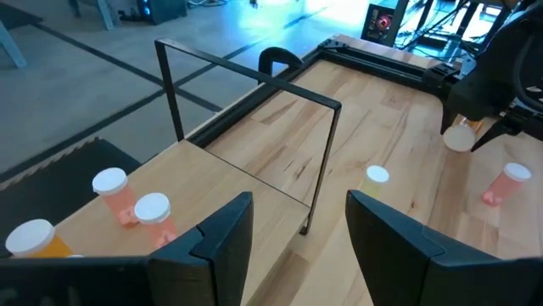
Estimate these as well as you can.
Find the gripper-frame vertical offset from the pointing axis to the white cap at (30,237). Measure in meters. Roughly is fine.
0.07 down

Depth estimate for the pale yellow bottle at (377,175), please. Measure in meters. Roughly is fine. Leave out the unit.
0.32

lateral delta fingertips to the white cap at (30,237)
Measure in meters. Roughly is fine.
0.19 to the left

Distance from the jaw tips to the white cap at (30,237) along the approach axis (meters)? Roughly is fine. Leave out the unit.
0.07

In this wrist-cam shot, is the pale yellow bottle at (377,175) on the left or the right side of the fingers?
right

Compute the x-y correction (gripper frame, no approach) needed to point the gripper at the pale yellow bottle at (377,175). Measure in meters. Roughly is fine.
0.11 to the right, 0.07 down

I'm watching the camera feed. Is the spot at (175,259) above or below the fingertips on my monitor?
below

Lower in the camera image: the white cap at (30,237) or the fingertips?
the white cap at (30,237)

